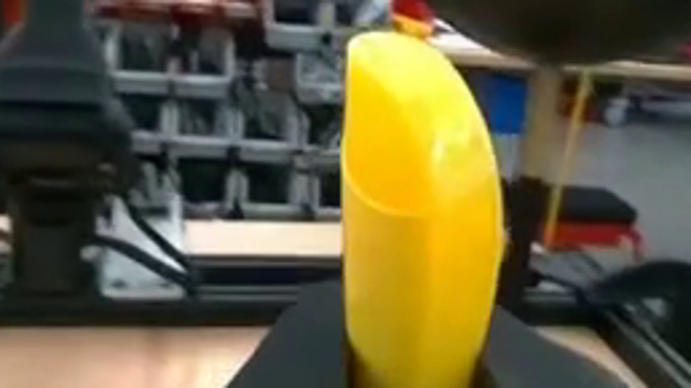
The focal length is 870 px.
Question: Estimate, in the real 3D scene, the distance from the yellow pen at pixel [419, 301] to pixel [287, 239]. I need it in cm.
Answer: 60.1 centimetres.

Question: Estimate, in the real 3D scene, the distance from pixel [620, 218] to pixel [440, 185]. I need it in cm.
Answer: 245.2 centimetres.

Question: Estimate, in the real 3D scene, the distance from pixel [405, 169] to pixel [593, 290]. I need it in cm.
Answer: 54.1 centimetres.

